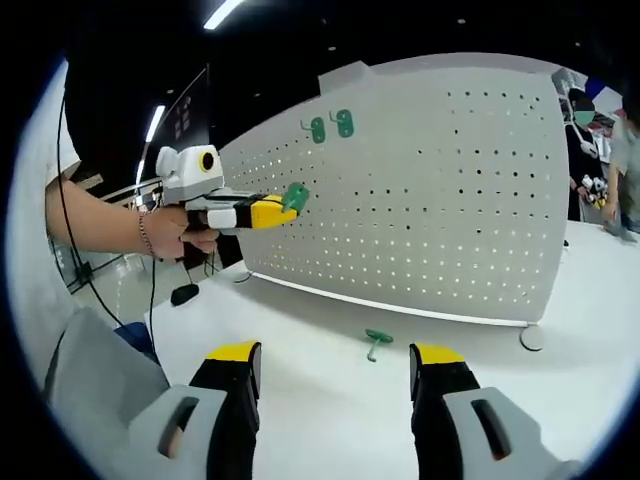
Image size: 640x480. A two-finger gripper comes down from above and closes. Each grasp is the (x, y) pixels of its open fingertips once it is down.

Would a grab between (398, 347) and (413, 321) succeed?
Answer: No

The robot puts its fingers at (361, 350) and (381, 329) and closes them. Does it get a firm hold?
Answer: Yes

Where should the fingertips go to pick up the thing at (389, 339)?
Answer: [[367, 352], [387, 331]]

